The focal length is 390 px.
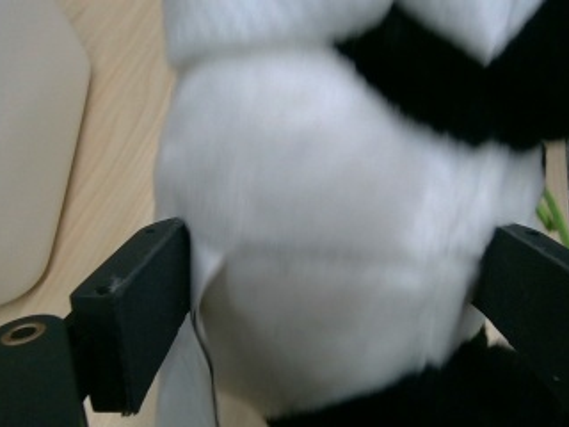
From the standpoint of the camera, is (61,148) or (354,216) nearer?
(354,216)

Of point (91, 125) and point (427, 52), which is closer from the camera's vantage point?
point (427, 52)

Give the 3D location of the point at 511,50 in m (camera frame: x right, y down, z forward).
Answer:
(0.059, -0.042, 0.097)

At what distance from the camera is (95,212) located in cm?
29.9

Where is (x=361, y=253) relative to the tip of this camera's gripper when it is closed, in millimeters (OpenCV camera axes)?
(6, 3, -13)

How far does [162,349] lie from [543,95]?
0.115 metres

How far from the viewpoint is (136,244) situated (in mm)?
83

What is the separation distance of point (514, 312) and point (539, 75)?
6.3 centimetres

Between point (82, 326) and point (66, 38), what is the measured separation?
0.334 metres

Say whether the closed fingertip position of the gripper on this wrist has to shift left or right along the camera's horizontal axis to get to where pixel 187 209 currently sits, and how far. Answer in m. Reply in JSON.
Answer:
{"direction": "left", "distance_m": 0.039}

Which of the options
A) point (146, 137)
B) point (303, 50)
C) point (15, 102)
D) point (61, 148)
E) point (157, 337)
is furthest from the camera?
point (146, 137)

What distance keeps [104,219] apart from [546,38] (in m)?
0.289

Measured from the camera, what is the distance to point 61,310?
0.868ft

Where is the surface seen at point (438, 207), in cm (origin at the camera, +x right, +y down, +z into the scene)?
(4.1, -0.2, 10.1)

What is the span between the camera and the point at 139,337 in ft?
0.239

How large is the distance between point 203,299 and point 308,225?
0.032 metres

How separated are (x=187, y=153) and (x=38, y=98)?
0.752 feet

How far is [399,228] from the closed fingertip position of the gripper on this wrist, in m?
0.021

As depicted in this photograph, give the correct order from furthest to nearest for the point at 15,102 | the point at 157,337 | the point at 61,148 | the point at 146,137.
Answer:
the point at 146,137 > the point at 61,148 > the point at 15,102 > the point at 157,337

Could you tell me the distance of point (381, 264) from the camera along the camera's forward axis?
10.0 cm

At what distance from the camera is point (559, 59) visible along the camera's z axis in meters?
0.098

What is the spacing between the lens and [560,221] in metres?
0.266

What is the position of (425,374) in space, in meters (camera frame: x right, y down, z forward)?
(0.042, 0.048, 0.112)

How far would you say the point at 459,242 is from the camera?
0.296ft

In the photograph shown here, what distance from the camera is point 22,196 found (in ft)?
0.822

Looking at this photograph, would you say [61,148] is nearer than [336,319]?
No

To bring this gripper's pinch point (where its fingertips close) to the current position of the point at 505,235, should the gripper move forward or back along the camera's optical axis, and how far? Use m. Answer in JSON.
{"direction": "back", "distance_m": 0.028}
